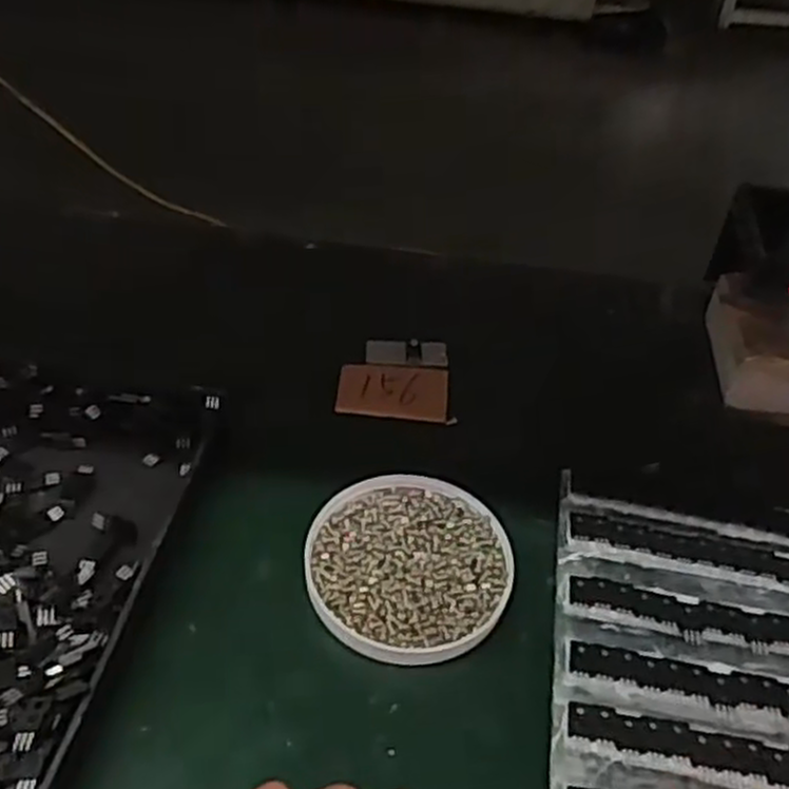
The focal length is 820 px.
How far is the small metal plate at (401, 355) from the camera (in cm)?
52.5
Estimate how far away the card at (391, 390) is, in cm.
49.7
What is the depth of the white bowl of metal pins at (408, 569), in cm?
40.2
